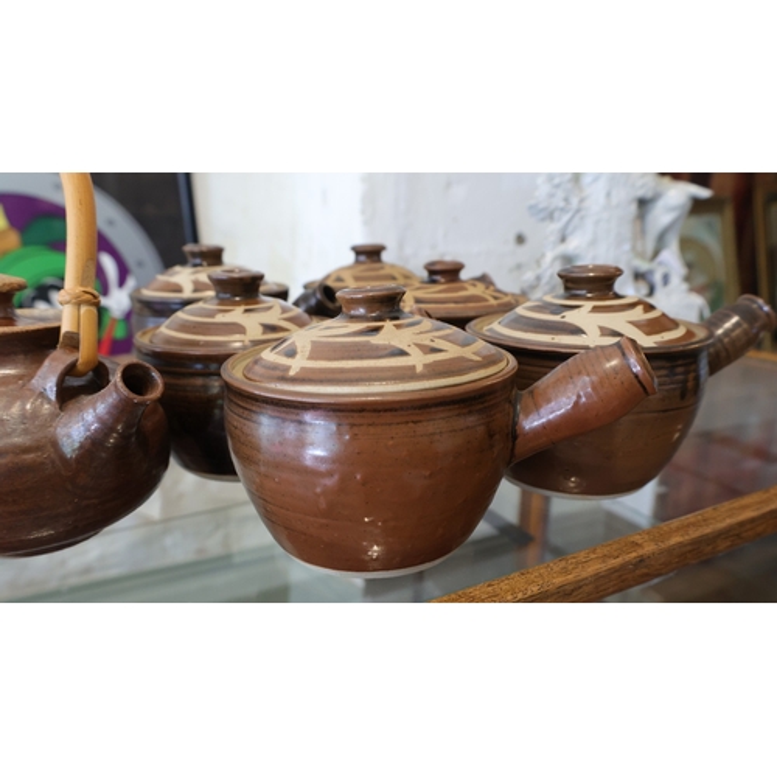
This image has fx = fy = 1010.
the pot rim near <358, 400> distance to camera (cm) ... 52.4
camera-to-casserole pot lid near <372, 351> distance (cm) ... 55.4
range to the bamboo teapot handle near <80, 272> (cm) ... 60.3
